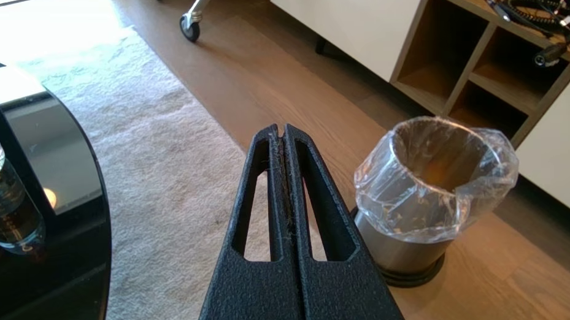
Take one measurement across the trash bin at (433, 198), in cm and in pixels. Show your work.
Physical size ≈ 21.3 cm
Opposite edges: (375, 146), (466, 227)
Size in pixels = √((466 - 375)² + (227 - 146)²) = 122 px
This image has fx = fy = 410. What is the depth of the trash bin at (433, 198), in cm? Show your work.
Depth = focal length × physical size / size in pixels = 410 × 21.3 / 122 = 71.6 cm
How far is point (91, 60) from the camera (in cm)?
137.1
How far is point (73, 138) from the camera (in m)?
0.474
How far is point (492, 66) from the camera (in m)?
0.975
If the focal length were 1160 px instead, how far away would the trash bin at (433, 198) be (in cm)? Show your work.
Depth = focal length × physical size / size in pixels = 1160 × 21.3 / 122 = 202.5 cm
